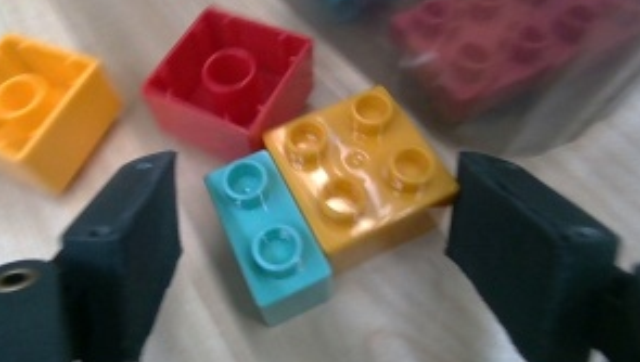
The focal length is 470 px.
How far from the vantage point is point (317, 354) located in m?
0.102

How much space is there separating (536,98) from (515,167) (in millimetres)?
35

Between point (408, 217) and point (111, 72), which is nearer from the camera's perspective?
point (408, 217)

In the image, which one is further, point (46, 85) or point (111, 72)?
point (111, 72)

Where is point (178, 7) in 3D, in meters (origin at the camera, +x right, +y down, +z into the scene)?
(-0.047, -0.058, 0.152)

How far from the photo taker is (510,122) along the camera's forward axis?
115mm

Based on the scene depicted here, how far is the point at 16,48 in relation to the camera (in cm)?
11.7

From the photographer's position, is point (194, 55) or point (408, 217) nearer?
point (408, 217)

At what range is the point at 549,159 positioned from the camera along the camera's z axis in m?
0.124

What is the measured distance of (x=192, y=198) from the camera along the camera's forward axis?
119 mm

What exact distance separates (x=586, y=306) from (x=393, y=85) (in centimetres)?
7.7

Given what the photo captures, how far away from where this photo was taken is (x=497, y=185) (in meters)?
0.079

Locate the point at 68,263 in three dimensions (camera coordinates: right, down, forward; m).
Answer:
(-0.035, 0.012, 0.063)

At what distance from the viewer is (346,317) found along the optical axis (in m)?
0.106

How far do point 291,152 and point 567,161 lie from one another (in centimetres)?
7.2

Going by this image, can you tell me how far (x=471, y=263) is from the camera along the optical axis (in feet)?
0.286

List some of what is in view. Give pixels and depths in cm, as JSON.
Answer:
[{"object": "teal brick", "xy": [267, 241], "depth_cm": 9.3}, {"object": "red brick", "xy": [233, 92], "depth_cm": 10.9}, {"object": "studs-up orange brick", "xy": [359, 165], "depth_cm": 10.1}]

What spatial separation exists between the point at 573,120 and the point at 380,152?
0.054 metres
